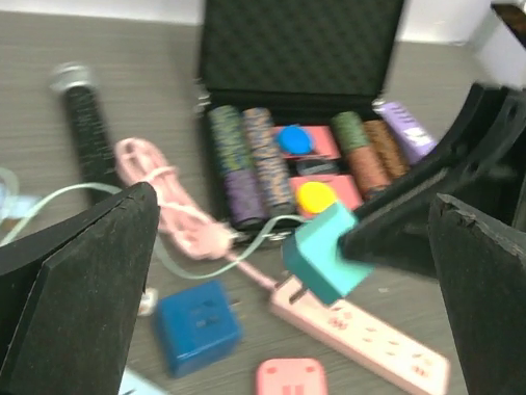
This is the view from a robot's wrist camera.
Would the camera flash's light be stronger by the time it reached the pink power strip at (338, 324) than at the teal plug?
No.
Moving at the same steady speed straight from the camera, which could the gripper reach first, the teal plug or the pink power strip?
The teal plug.
